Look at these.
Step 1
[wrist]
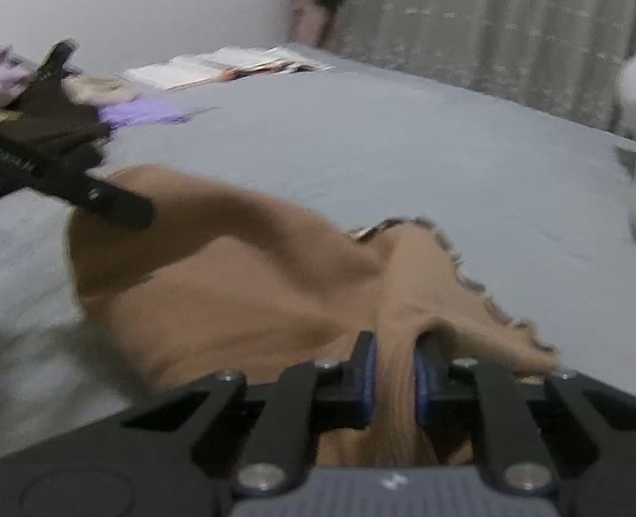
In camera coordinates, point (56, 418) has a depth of twenty-four centimetres.
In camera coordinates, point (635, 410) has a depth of seven centimetres.
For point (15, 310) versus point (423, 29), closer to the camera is point (15, 310).
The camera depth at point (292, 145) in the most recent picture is sixty-nine centimetres.
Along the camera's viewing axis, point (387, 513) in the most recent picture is five centimetres out.
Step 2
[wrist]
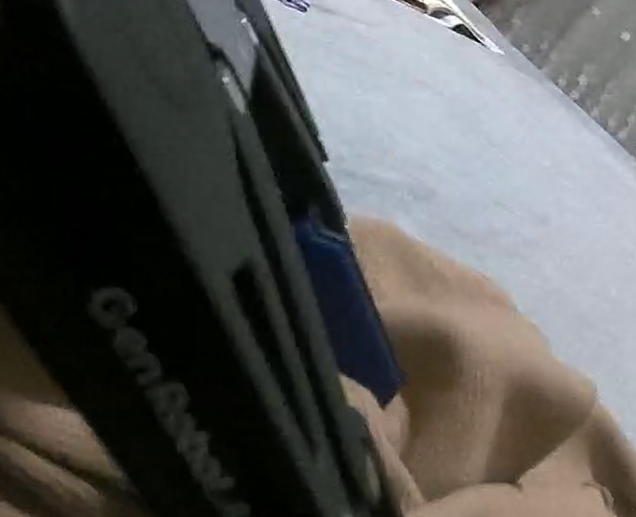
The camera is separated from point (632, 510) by twenty-seven centimetres.
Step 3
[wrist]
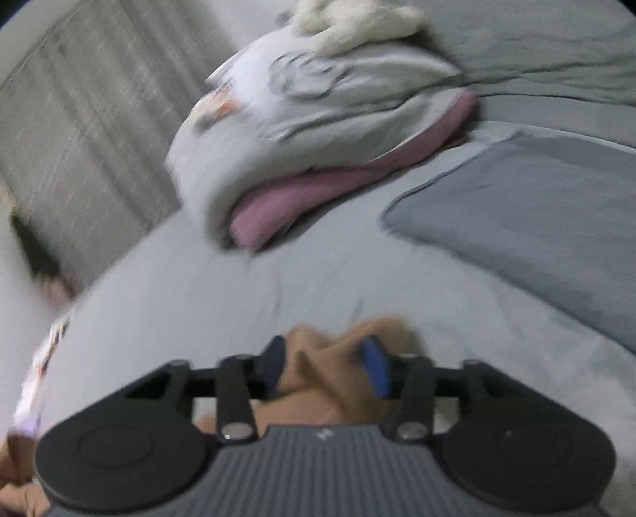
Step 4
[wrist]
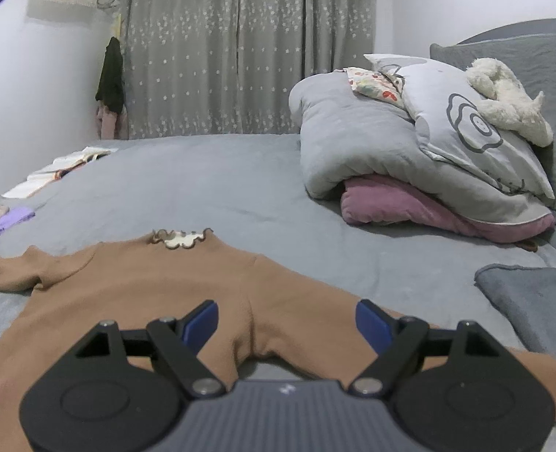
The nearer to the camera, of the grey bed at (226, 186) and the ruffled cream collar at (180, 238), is the ruffled cream collar.
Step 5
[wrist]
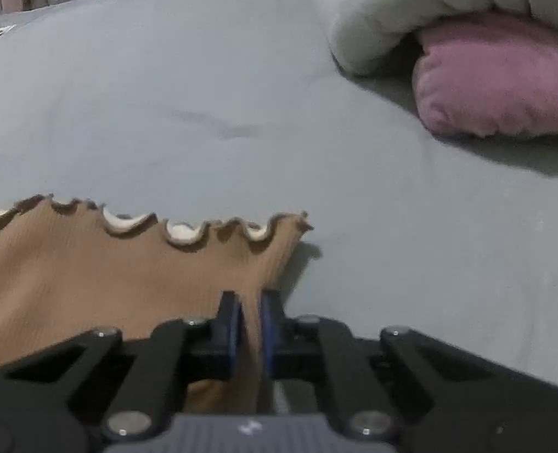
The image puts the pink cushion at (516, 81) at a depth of twenty-two centimetres.
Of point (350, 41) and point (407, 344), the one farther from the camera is point (350, 41).
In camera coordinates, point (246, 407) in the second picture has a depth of eight centimetres.
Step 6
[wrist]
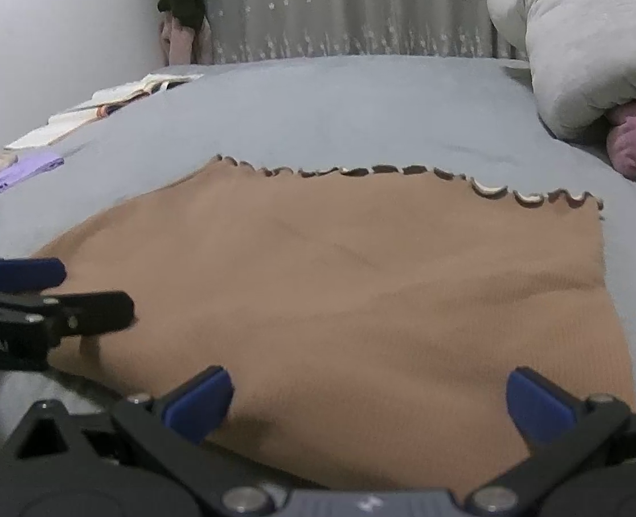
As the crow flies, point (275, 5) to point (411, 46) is eighty-five centimetres.
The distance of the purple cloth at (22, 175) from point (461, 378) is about seventy-seven centimetres.
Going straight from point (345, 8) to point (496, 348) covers two hundred forty-two centimetres.
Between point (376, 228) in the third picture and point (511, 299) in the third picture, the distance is sixteen centimetres.
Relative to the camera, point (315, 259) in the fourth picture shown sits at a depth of thirty-nine centimetres.
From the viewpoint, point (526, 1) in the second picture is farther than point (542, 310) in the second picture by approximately two hundred eight centimetres.
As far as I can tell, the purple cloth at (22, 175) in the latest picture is sixty-one centimetres from the camera.
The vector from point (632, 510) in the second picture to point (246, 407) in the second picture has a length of twenty-five centimetres.
